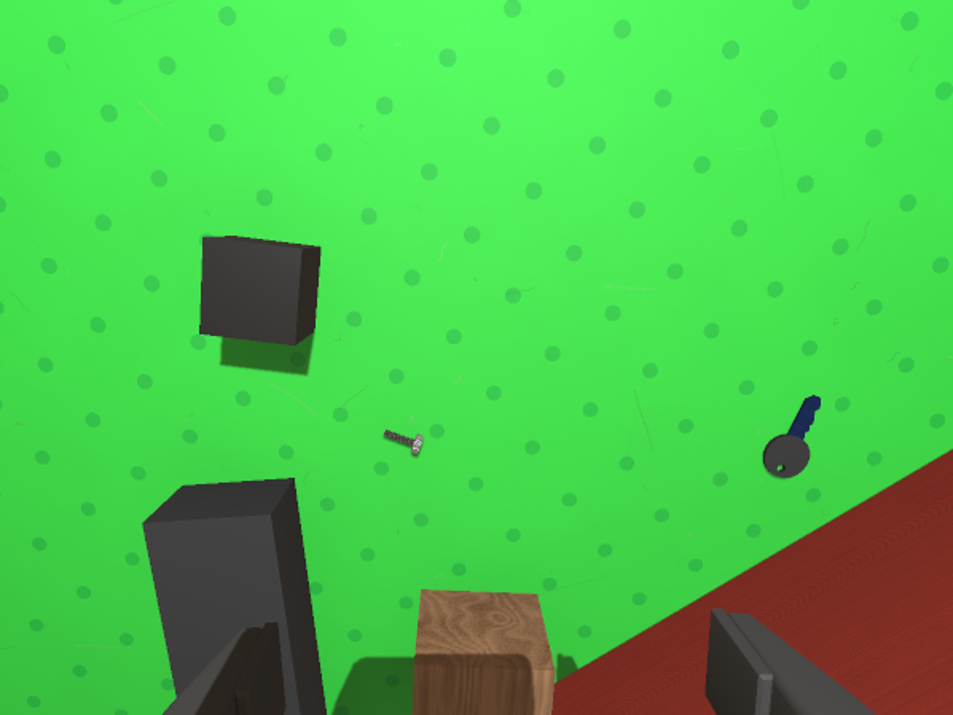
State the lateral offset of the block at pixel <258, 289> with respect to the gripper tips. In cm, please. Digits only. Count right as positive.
-8.2
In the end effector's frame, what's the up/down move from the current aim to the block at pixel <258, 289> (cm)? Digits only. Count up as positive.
+4.6
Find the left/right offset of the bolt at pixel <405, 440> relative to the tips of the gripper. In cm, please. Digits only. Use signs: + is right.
-2.6
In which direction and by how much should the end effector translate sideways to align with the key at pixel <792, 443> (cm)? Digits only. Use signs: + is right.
+16.0
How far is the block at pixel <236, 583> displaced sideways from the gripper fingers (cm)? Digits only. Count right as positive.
-9.9
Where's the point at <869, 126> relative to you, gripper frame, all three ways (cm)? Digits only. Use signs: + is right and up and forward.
(+17.7, +11.3, +20.4)
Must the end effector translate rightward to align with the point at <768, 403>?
Yes
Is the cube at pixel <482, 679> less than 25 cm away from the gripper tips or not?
Yes
